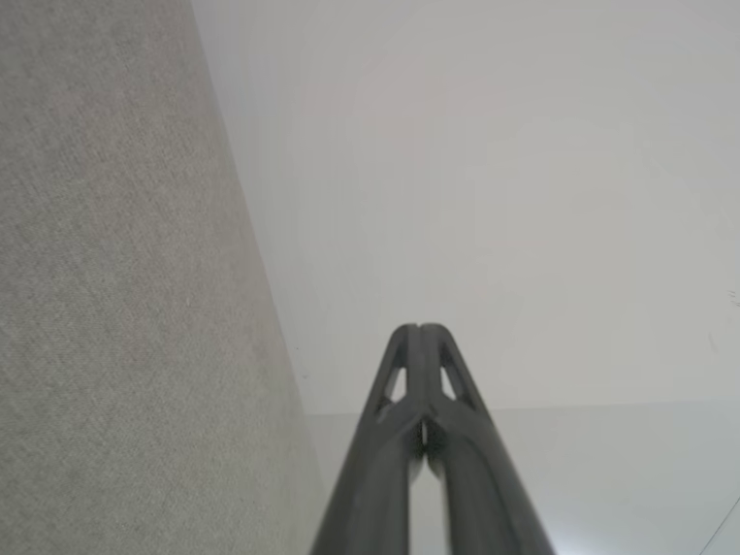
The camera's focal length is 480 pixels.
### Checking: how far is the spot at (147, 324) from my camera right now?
0.253 meters

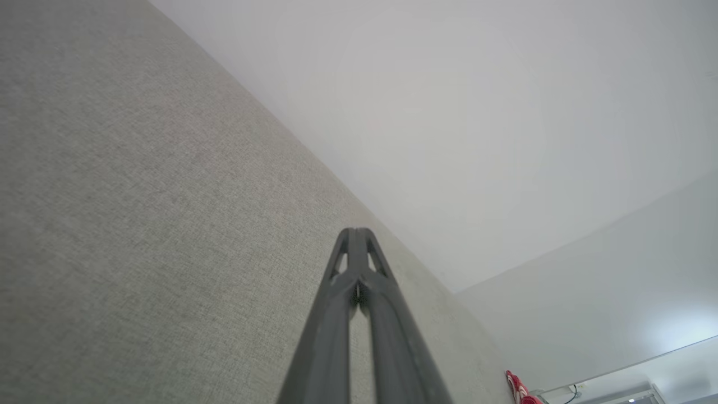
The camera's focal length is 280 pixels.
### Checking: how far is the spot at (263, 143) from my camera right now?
0.315 meters

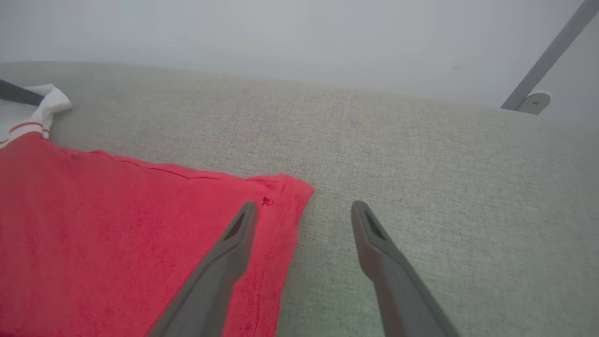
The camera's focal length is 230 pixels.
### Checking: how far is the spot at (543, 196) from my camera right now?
0.180 meters

